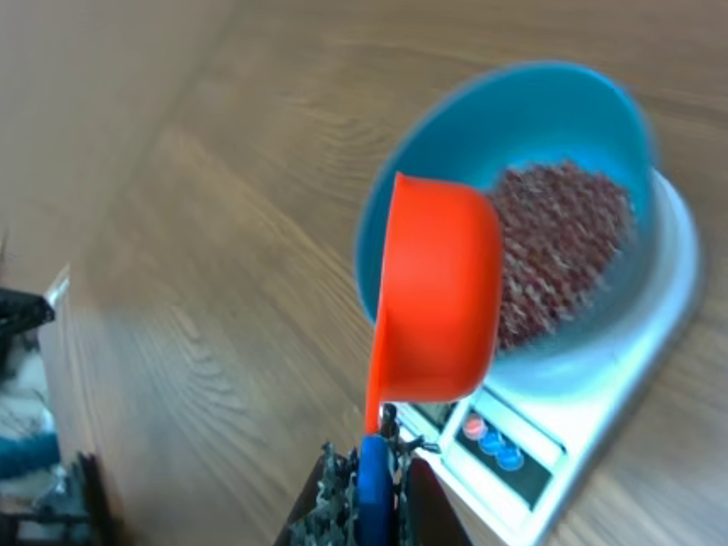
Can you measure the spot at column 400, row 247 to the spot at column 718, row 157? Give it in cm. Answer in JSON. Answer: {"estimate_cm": 27.4}
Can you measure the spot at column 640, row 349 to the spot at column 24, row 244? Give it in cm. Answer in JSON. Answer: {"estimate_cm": 94.8}
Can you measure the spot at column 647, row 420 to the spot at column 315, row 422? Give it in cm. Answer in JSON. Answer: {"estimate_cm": 25.0}
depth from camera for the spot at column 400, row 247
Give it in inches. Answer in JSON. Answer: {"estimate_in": 5.0}
